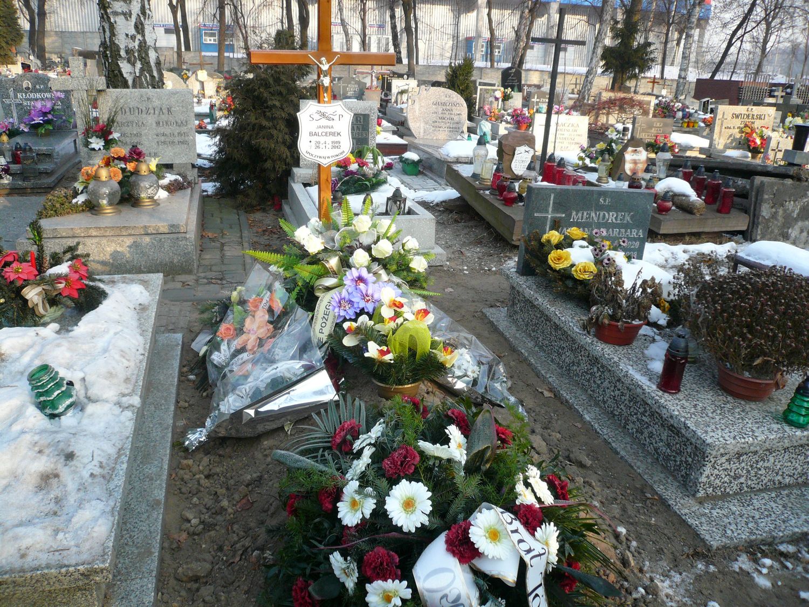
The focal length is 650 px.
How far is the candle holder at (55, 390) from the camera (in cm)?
187.8
